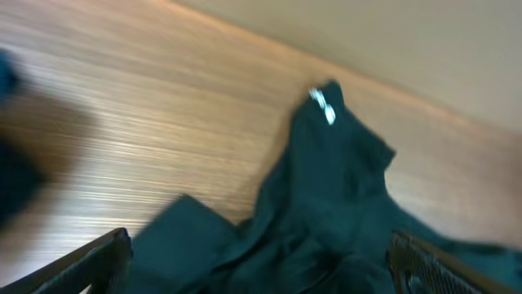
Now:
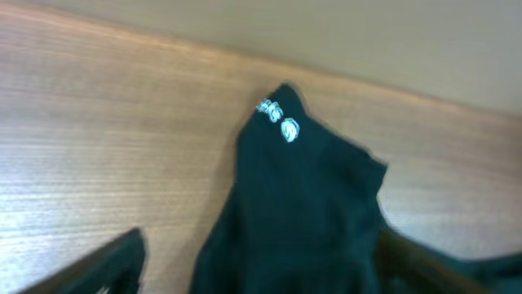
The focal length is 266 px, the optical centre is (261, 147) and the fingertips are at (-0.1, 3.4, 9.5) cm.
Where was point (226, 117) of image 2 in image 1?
[286, 97]
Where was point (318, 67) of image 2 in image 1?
[357, 69]
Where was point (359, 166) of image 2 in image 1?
[375, 149]
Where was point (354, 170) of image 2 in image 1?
[371, 151]
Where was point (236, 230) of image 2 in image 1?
[285, 175]
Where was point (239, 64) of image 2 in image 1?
[299, 58]
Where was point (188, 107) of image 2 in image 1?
[262, 86]
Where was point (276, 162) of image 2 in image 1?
[316, 135]
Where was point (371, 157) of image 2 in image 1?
[385, 144]
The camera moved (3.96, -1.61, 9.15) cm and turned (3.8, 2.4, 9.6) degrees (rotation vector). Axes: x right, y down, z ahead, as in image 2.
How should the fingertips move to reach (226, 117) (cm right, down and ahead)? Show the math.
In image 1: (286, 97)
Lens distortion: small
Corrected for the turn = (286, 97) rotated by (-3.8, -2.4, -9.6) degrees = (268, 113)
Parallax in x = 268 − 226 = 42 px
Pixels from centre = 268 − 261 = 7 px
Depth = (focal length × move right − pixels from centre × move ahead) / parallax = (266 × 3.96 − 7 × 9.15) / 42 = (1053.36 − 64.05) / 42 = 989.31 / 42 = 23.6 cm
Right of the camera = (x − centre x) × depth / focal length = (226 − 261) × 23.6 / 266 = -3.1 cm
Down from the camera = (y − centre y) × depth / focal length = (117 − 147) × 23.6 / 266 = -2.7 cm
Offset = (right, down, depth) − fingertips = (-3.1, -2.7, 23.6) − (-0.1, 3.4, 9.5) = (-3.0, -6.1, 14.1) cm
Is that point where the fingertips would close? no
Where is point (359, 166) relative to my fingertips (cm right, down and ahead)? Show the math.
In image 1: (375, 149)
Lens distortion: small
Corrected for the turn = (375, 149) rotated by (-3.8, -2.4, -9.6) degrees = (362, 149)
Parallax in y = 149 − 166 = -17 px
Pixels from centre = 149 − 147 = 2 px
Depth = (focal length × move down − pixels from centre × move ahead) / parallax = (266 × (-1.61) − 2 × 9.15) / (-17) = (-428.26 − 18.3) / (-17) = -446.56 / (-17) = 26.3 cm
Right of the camera = (x − centre x) × depth / focal length = (359 − 261) × 26.3 / 266 = 9.7 cm
Down from the camera = (y − centre y) × depth / focal length = (166 − 147) × 26.3 / 266 = 1.9 cm
Offset = (right, down, depth) − fingertips = (9.7, 1.9, 26.3) − (-0.1, 3.4, 9.5) = (9.8, -1.5, 16.8) cm
Is that point where the fingertips would close? no
